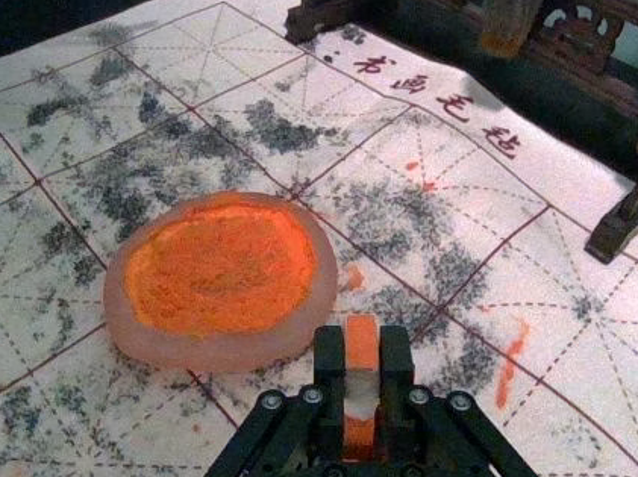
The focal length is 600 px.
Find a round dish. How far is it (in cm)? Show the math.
Location: (243, 342)
Endpoints: (105, 282), (335, 282)
Size in pixels = 335 - 105 = 230 px
Real size ≈ 10.3 cm
Depth = focal length · real size / size in pixels = 600 · 10.3 / 230 = 26.9 cm
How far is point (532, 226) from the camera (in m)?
0.30
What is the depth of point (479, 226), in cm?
29.7
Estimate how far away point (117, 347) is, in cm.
25.6
